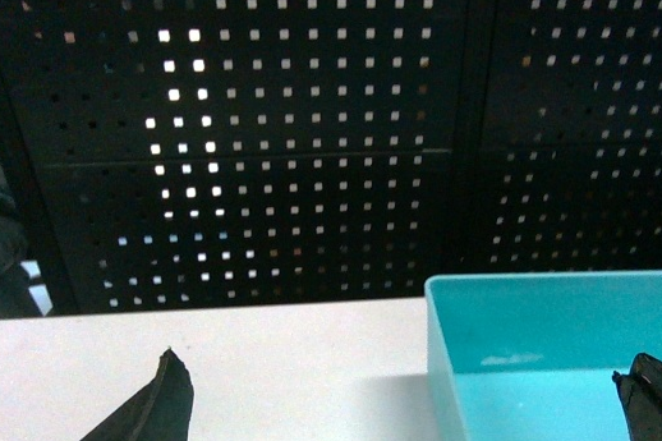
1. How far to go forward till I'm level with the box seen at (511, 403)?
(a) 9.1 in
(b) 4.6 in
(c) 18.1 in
(a)
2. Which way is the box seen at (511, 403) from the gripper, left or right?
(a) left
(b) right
(b)
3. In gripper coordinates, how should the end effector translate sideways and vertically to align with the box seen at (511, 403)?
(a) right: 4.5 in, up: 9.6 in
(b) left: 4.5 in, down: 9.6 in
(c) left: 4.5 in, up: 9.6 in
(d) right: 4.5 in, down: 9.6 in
(d)
